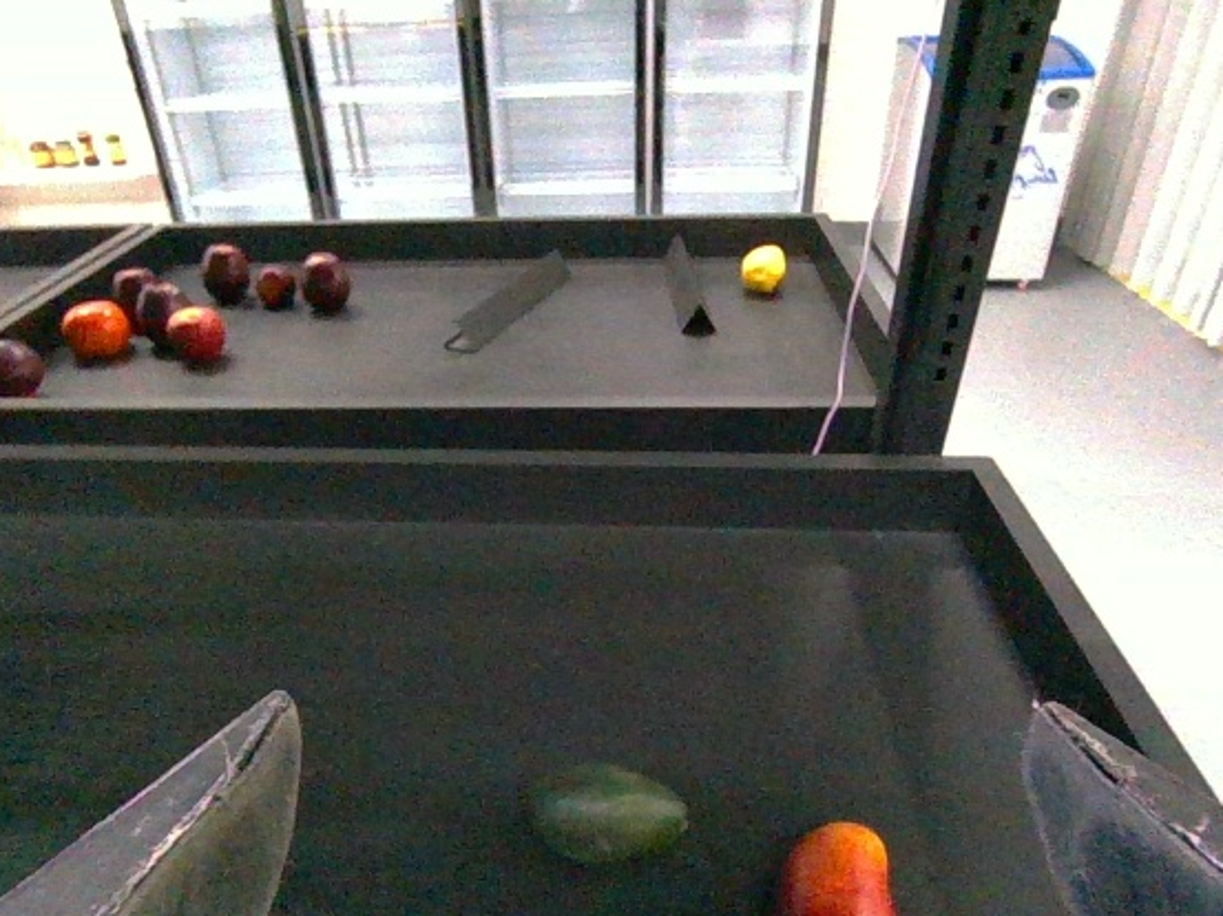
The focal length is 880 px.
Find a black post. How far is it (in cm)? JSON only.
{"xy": [994, 34], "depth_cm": 63.9}
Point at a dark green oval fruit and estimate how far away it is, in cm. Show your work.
Position in the image: (600, 810)
Edge pixels: (536, 823), (680, 799)
Apparent span = √((680 - 536)² + (823 - 799)²) = 146 px
Actual span ≈ 8.9 cm
Distance from the camera = focal length · actual span / apparent span = 880 · 8.9 / 146 = 53.6 cm
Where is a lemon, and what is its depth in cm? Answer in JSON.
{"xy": [761, 268], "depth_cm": 138.2}
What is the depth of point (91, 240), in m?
1.611
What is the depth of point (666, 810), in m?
0.533
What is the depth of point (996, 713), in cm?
65.0
